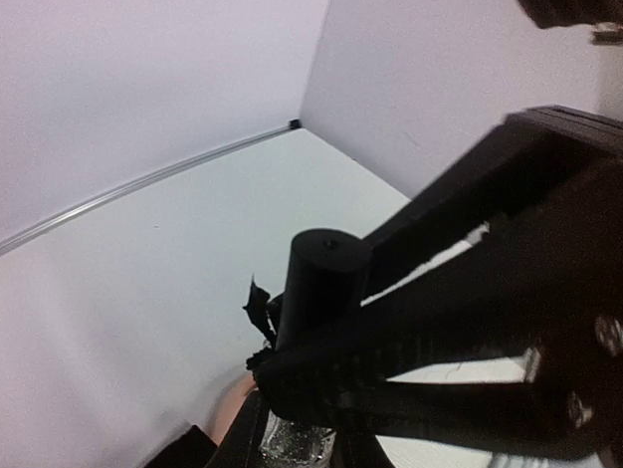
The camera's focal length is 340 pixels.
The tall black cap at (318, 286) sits 5.8 cm from the camera.
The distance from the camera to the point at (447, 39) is 54.7 cm.
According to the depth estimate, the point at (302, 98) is 82.9 cm from the camera.
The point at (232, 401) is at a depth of 32.9 cm.
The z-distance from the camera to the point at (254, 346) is 40.8 cm.
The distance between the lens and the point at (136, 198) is 53.2 cm.
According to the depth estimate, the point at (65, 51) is 33.5 cm from the camera.
